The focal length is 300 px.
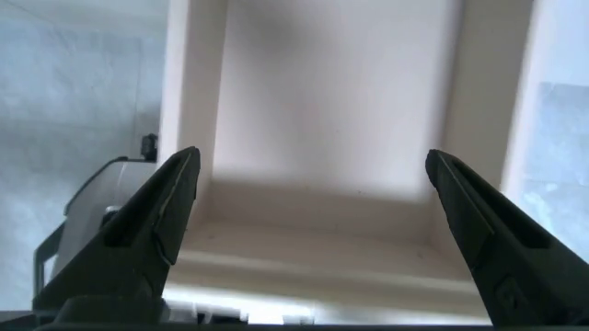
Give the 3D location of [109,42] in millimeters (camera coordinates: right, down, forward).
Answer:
(-464, -311, 758)

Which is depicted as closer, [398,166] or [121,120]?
[398,166]

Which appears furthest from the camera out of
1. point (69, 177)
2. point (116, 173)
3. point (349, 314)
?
point (69, 177)

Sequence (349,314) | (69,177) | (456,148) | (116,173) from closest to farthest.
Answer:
1. (349,314)
2. (456,148)
3. (116,173)
4. (69,177)

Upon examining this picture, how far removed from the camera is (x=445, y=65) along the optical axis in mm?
405

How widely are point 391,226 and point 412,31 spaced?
273 millimetres

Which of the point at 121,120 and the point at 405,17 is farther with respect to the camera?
the point at 121,120

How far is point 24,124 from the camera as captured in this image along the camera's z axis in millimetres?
803

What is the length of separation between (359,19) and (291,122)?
0.167m

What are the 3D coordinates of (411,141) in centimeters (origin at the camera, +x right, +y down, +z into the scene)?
(16.8, -3.4, 42.3)

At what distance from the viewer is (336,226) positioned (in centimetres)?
44.5

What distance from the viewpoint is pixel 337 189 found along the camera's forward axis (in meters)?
0.436

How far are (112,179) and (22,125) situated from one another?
444mm

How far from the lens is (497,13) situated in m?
0.338

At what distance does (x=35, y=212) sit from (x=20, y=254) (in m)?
0.149

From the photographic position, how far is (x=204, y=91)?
38.4cm

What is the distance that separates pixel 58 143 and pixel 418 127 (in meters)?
0.900

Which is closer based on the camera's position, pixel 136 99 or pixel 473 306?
pixel 473 306

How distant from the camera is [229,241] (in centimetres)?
36.9

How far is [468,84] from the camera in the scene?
37.7 cm

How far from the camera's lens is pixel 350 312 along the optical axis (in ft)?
0.907

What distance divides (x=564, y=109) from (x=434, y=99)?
24.09 inches

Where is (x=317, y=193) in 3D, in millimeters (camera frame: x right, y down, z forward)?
(36, 41, 439)
